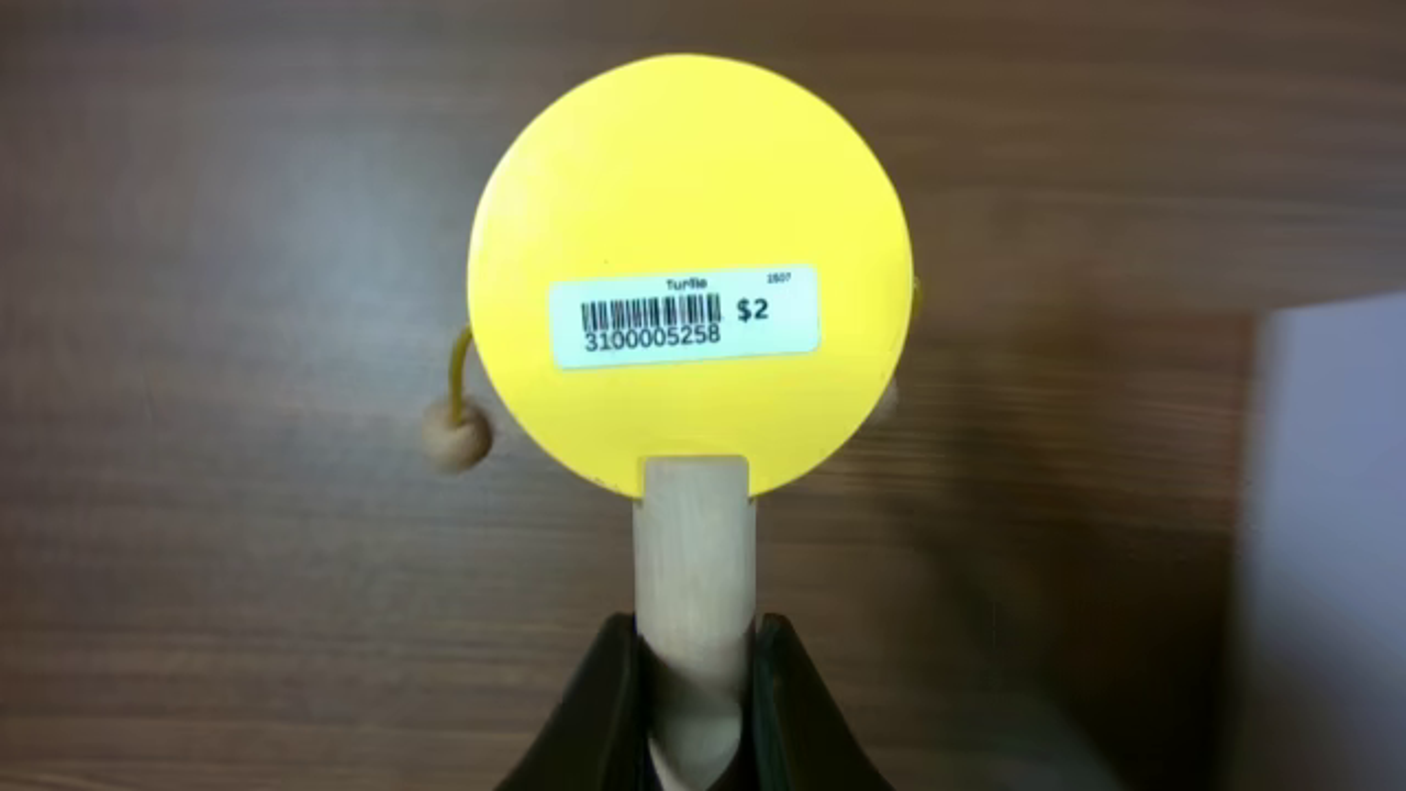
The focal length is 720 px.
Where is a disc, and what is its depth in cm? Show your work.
Location: (690, 260)
Endpoints: (469, 275), (910, 275)
Size in the image = 910 - 469 = 441 px
Real size ~ 5.3 cm
Depth = focal length * real size / size in the image = 720 * 5.3 / 441 = 8.7 cm
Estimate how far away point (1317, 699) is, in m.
0.20
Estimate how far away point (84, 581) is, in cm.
23.4
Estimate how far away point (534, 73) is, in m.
0.24
